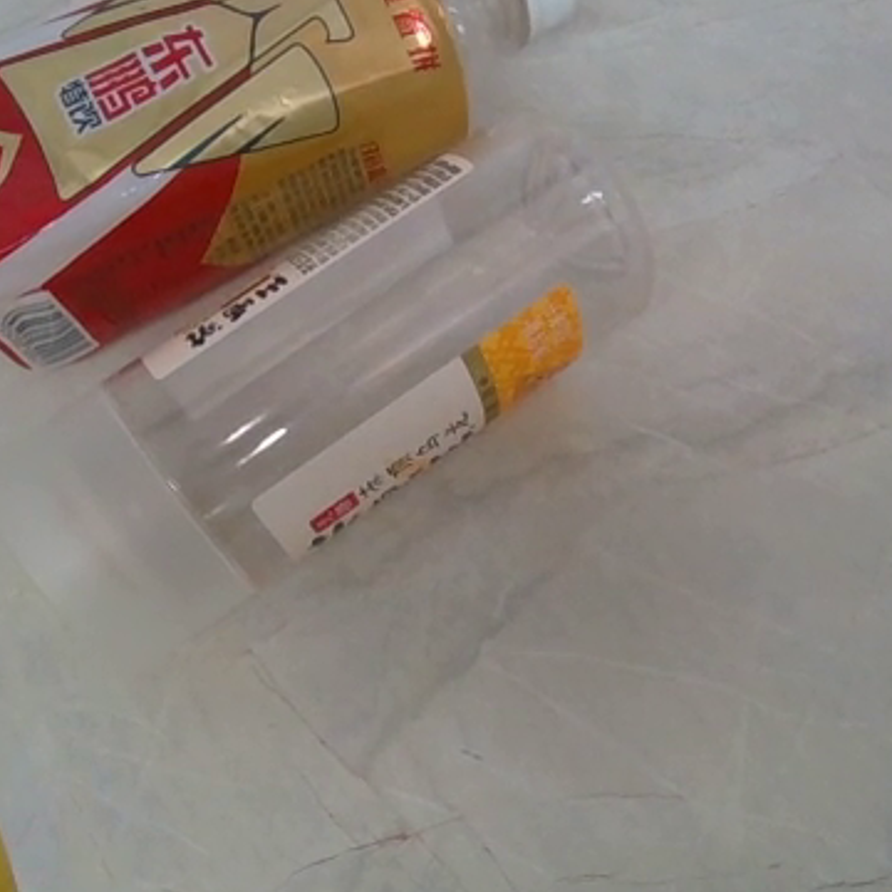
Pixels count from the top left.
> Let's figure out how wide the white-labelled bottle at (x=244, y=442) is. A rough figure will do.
5 cm.
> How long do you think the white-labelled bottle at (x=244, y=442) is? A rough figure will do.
15 cm.
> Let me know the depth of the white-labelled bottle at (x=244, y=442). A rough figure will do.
20 cm.
